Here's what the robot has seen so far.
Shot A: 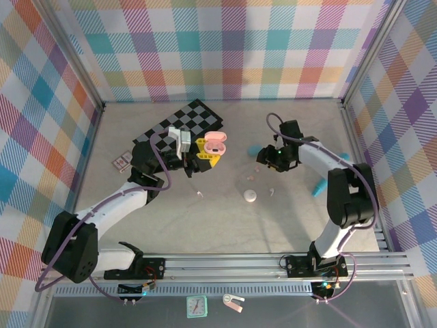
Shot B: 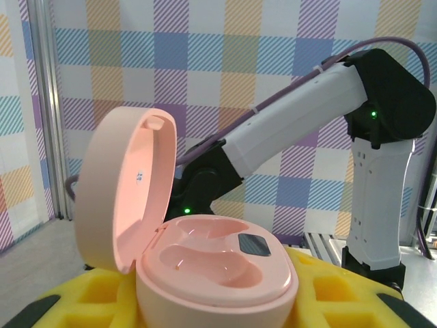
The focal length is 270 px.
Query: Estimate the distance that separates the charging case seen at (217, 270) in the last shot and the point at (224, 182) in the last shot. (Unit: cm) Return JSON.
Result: {"result_cm": 25.0}
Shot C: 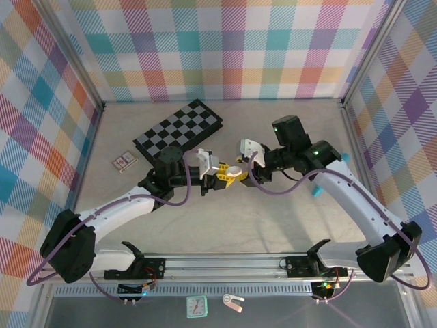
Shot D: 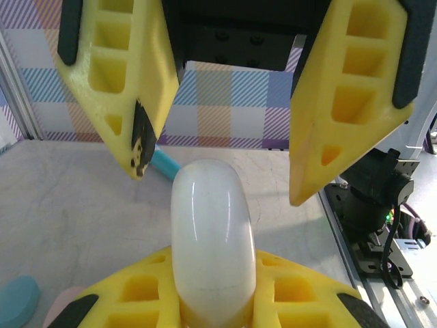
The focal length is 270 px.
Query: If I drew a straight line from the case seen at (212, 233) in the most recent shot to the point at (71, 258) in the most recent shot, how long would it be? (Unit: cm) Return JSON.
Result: {"result_cm": 40.5}
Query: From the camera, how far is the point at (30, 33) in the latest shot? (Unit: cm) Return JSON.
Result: {"result_cm": 62.0}
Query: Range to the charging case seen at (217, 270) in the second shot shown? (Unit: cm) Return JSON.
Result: {"result_cm": 6.7}
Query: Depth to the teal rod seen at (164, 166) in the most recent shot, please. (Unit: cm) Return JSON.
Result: {"result_cm": 53.7}
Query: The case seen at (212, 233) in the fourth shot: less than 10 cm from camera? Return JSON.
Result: {"result": true}
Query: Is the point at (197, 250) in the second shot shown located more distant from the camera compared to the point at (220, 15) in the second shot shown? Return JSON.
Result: {"result": false}
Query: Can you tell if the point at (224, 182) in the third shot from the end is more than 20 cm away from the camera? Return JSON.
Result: {"result": true}
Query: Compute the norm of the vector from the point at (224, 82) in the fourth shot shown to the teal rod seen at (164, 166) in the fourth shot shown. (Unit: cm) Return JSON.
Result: {"result_cm": 26.2}
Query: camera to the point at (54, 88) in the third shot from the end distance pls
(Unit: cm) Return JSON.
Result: {"result_cm": 72.6}
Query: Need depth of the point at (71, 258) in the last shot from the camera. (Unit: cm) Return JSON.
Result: {"result_cm": 38.5}
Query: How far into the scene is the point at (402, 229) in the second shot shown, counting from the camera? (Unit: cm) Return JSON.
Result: {"result_cm": 73.1}
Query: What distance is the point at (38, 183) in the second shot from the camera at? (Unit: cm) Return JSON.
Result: {"result_cm": 74.2}
